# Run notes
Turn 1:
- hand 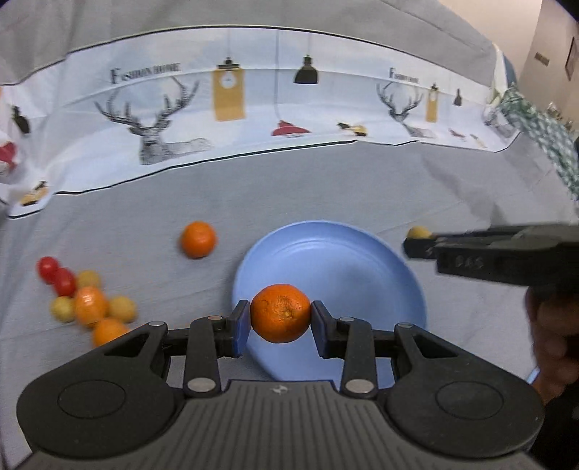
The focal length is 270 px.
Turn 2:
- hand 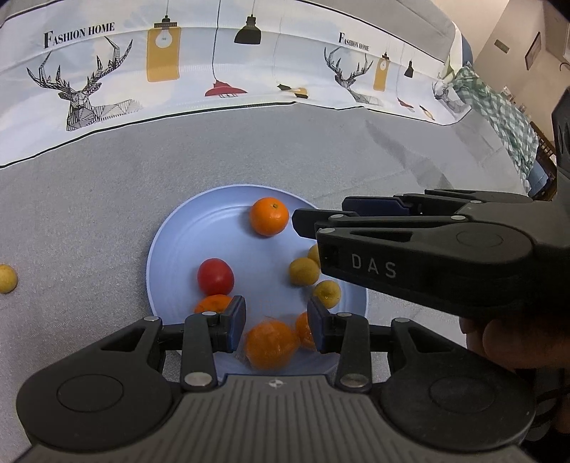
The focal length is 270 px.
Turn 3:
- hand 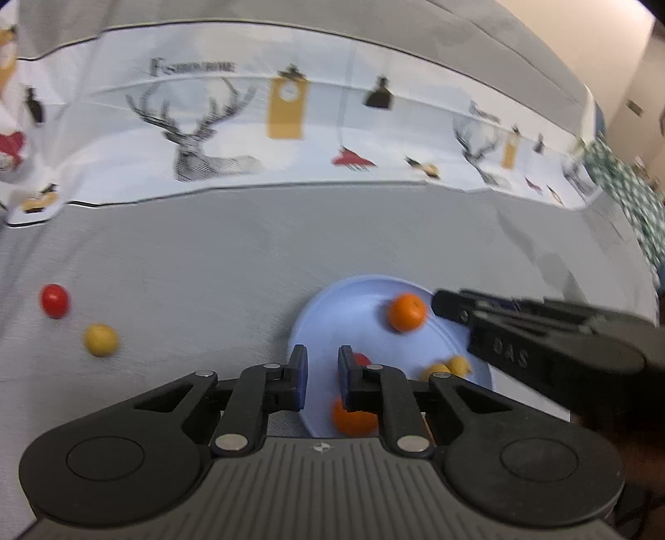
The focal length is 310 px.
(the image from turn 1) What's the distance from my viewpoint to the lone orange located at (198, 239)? Around 28 centimetres
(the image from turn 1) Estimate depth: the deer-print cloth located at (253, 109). Around 50 centimetres
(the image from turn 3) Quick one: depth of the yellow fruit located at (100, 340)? Around 20 centimetres
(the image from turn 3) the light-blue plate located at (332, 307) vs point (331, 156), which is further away Point (331, 156)
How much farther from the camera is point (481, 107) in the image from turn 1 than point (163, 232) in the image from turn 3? 47 centimetres
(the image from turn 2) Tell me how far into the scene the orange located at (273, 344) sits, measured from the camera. Around 18 centimetres
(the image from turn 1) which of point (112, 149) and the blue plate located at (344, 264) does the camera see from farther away Point (112, 149)
